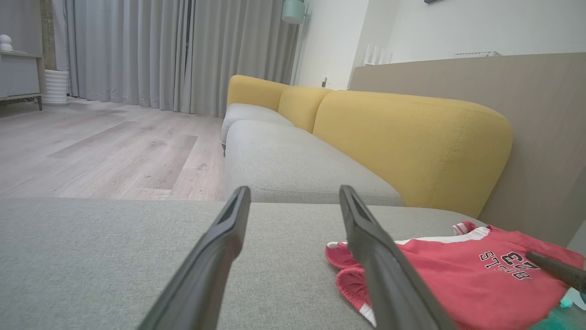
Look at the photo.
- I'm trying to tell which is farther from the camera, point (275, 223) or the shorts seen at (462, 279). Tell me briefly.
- I'd go with point (275, 223).
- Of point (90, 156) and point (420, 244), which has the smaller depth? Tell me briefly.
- Point (420, 244), by the look of it.
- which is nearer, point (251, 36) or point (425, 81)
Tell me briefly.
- Point (425, 81), I think.
